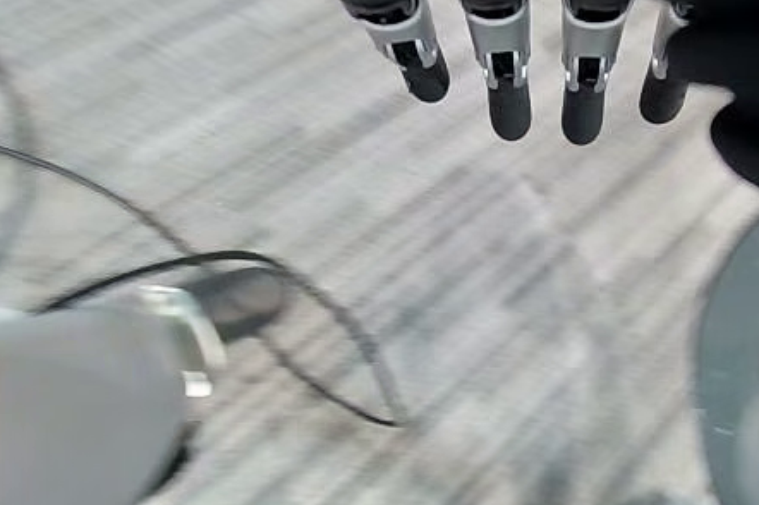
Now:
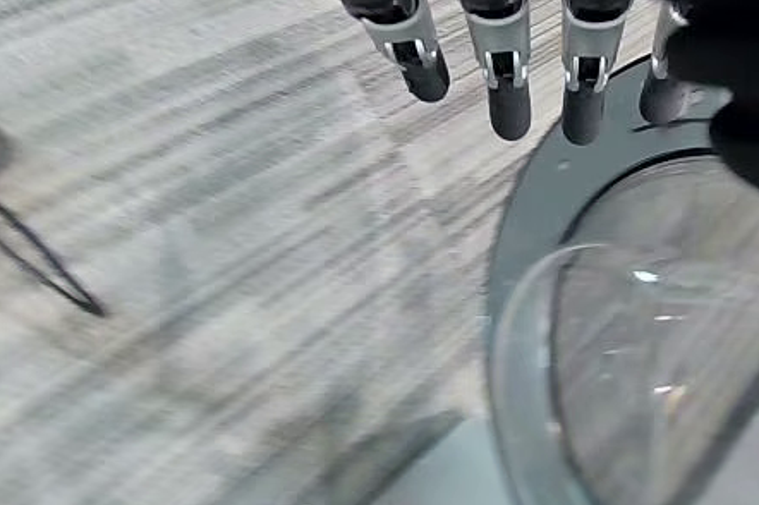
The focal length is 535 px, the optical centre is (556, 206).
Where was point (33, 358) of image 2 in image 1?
[321, 463]
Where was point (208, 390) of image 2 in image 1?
[449, 481]
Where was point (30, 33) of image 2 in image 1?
[302, 200]
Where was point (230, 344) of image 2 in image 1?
[462, 437]
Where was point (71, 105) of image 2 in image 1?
[333, 251]
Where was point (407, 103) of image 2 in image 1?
[577, 199]
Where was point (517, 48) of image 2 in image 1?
on the gripper
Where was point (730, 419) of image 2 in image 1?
out of view
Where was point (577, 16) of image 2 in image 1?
on the gripper
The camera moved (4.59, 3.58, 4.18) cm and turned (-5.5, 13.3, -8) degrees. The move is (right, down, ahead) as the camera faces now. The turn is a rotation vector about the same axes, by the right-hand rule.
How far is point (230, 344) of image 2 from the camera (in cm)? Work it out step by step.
In image 1: (462, 437)
Lens distortion: small
With the camera's turn undone = (462, 437) rotated by (5.5, -13.3, 8) degrees = (302, 369)
Parallax in x = 302 - 230 = 72 px
Pixels from centre = 302 - 556 = -254 px
Depth = (focal length * move right - pixels from centre * move ahead) / parallax = (535 * 4.59 - (-254) * 4.18) / 72 = (2455.65 - (-1061.72)) / 72 = 3517.37 / 72 = 48.9 cm
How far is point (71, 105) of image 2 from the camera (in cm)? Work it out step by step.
In image 1: (333, 251)
Lens distortion: small
With the camera's turn undone = (333, 251) rotated by (5.5, -13.3, 8) degrees = (168, 157)
Parallax in x = 168 - 71 = 97 px
Pixels from centre = 168 - 556 = -388 px
Depth = (focal length * move right - pixels from centre * move ahead) / parallax = (535 * 4.59 - (-388) * 4.18) / 97 = (2455.65 - (-1621.84)) / 97 = 4077.49 / 97 = 42.0 cm
